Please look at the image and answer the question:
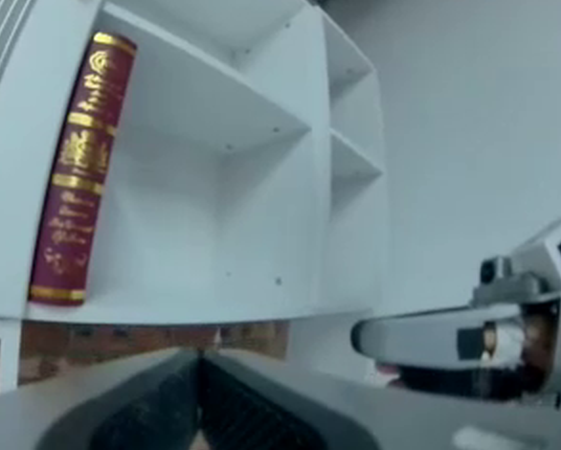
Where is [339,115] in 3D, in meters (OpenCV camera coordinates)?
(0.180, -0.309, 0.828)

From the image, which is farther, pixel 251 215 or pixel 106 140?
pixel 251 215

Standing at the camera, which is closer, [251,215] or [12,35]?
[12,35]

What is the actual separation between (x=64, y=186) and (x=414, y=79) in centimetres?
122.9

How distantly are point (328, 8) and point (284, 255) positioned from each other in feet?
4.97

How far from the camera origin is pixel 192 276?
1.894 ft

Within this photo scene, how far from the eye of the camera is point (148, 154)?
1.654ft

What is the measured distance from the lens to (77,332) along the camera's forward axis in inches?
17.30

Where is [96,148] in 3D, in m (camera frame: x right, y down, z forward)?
(-0.160, -0.069, 0.215)

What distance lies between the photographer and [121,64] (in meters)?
0.23

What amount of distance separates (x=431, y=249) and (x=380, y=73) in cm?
72.7

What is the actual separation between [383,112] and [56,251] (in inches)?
47.15

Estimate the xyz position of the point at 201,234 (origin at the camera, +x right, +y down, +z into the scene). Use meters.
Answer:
(-0.164, 0.021, 0.600)

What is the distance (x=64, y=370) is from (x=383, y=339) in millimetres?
558

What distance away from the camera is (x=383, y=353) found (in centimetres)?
15.6

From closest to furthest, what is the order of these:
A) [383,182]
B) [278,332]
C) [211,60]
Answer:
1. [211,60]
2. [383,182]
3. [278,332]

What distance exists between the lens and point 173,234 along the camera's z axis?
543mm

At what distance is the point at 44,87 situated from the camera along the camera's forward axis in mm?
171

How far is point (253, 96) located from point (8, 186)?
353mm

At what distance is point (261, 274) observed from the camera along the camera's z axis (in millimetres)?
538

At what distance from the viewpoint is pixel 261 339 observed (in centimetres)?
83.8

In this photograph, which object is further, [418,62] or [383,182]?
[418,62]

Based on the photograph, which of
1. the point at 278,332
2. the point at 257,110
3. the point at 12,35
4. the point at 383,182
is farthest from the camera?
the point at 278,332
